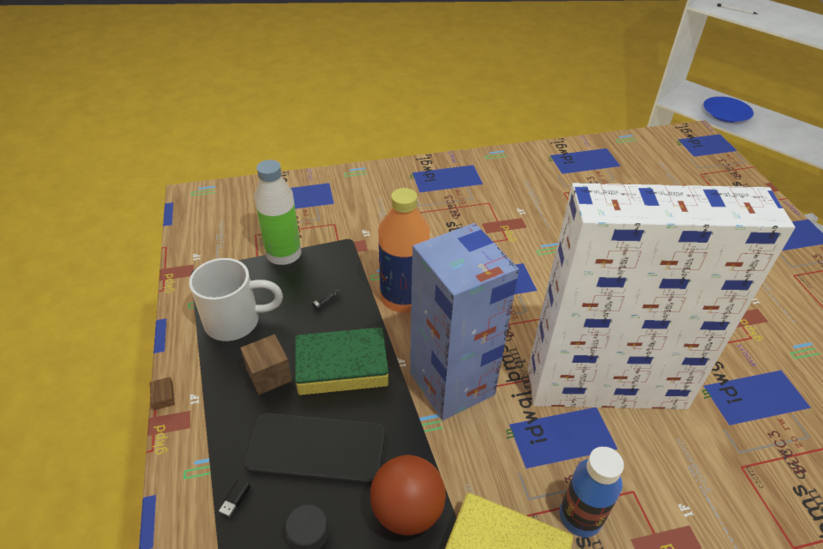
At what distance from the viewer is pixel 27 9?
10.546ft

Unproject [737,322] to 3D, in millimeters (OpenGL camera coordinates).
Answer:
(323, -47, -622)

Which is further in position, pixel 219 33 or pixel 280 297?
pixel 219 33

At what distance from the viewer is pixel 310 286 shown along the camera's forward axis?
0.864 metres

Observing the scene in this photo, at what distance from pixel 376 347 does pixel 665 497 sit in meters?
0.354

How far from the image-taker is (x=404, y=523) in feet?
1.912

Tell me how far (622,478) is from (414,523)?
24.0 centimetres

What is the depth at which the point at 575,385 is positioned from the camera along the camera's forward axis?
703 mm

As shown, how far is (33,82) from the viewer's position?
2.684 meters

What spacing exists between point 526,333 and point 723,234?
1.035 feet

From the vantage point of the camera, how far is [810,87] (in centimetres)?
274.6

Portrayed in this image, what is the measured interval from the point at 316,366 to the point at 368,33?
2662 mm

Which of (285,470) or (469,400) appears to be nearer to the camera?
(285,470)

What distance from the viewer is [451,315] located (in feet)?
1.933

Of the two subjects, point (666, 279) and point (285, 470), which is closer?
point (666, 279)

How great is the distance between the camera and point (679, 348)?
65.4 cm

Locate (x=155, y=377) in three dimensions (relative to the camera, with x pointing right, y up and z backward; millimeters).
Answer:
(-308, -123, -756)
